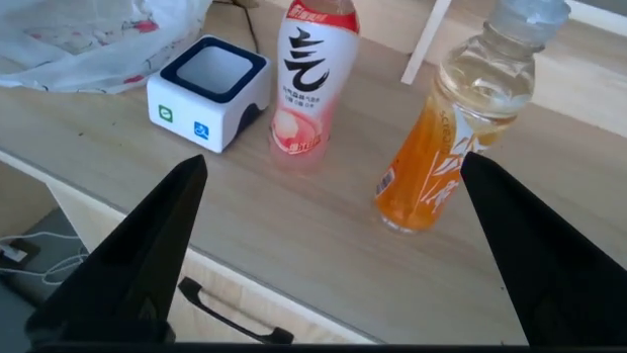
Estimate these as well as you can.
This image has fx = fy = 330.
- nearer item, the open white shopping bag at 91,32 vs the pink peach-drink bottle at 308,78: The pink peach-drink bottle.
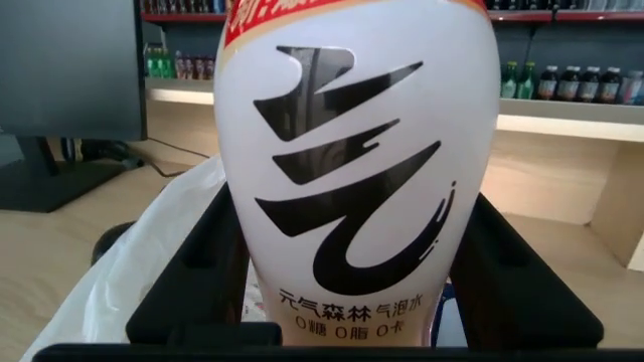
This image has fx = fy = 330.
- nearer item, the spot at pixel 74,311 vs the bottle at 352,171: The bottle at 352,171.
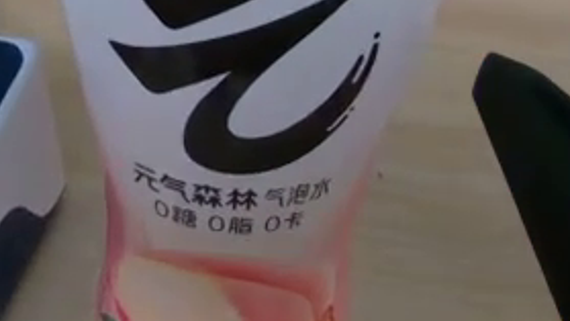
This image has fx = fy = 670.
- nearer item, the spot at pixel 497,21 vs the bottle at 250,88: The bottle at 250,88.
